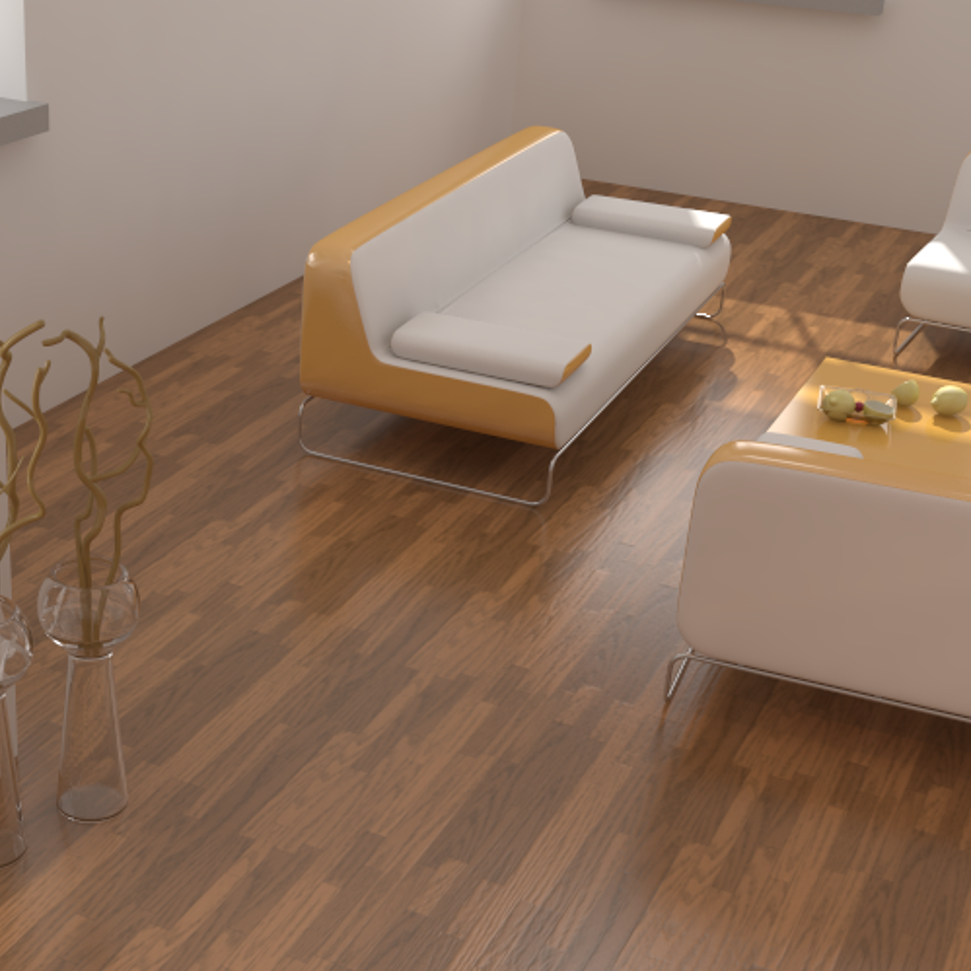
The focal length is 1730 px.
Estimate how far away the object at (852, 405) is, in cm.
530.3
